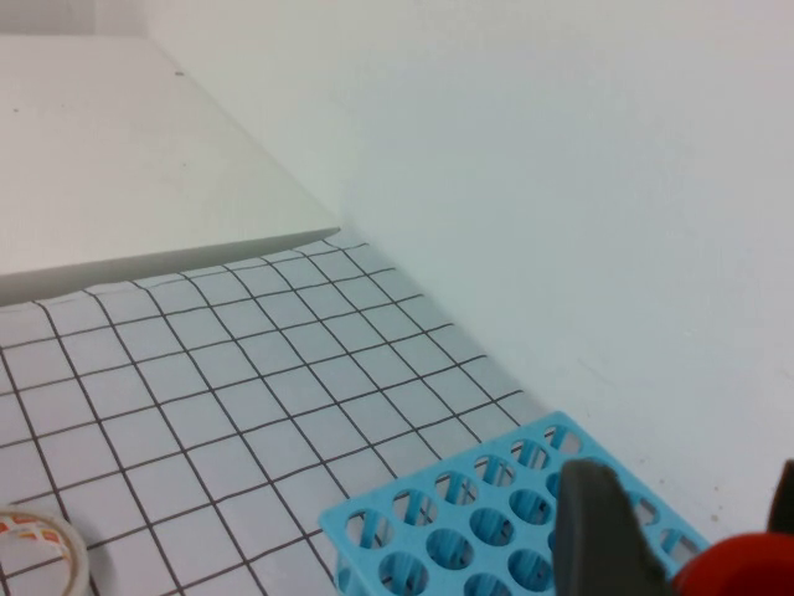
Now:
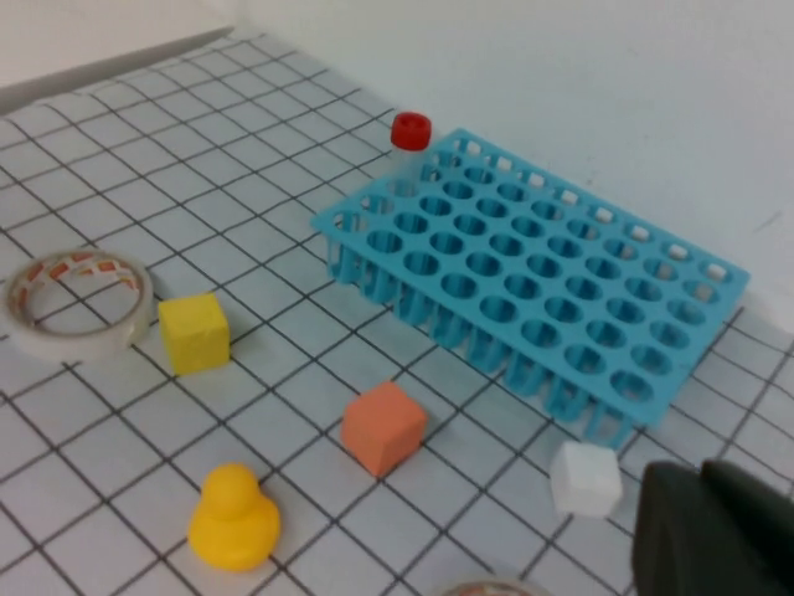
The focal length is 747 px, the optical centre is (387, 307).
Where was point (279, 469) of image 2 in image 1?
out of view
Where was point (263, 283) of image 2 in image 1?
[236, 593]
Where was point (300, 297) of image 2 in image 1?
out of view
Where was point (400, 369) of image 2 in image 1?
out of view
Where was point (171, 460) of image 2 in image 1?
out of view
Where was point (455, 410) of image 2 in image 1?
out of view
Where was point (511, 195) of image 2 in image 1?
hidden
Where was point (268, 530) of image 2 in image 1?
out of view
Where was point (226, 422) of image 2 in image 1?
out of view
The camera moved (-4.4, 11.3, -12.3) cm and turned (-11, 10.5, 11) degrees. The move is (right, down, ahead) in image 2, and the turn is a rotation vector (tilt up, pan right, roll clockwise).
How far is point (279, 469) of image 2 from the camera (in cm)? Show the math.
Same point in image 1: out of view, so can't triangulate
Depth ≈ 42.9 cm
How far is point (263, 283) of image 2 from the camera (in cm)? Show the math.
Same point in image 1: (236, 593)
Lens distortion: small
With the camera's turn undone = (236, 593) rotated by (11, -10.5, -11) degrees = (145, 484)
Shift in y = 484 - 283 = 201 px
Pixels from centre = 484 - 307 = 177 px
Depth = (focal length · move down - pixels from centre · move ahead) / shift = (747 · 11.3 - 177 · (-12.3)) / 201 = (8441.1 - (-2177.1)) / 201 = 10618.2 / 201 = 52.8 cm
